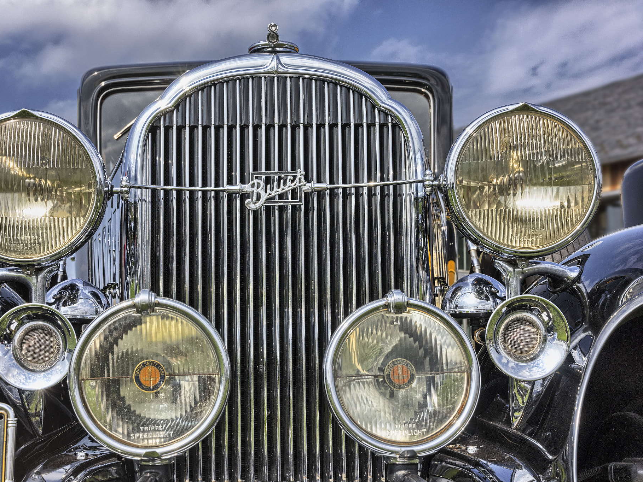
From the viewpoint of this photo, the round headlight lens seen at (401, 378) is 1.40 m away.
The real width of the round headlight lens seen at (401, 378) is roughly 0.24 m.
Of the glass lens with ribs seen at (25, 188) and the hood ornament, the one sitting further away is the hood ornament.
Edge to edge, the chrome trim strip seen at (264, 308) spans 0.01 m.
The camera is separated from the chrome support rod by 1.56 m.
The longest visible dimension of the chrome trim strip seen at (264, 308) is 0.69 m.
